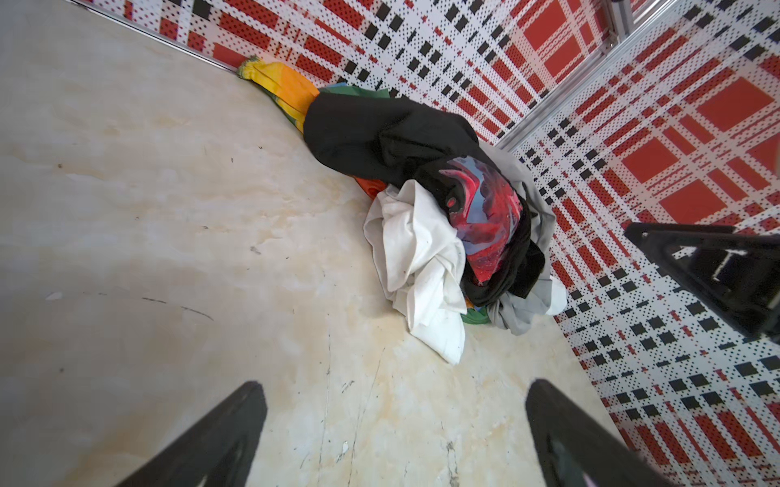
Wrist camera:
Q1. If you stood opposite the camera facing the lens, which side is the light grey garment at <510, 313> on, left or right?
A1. left

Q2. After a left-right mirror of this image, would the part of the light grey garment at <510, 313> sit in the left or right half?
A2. left

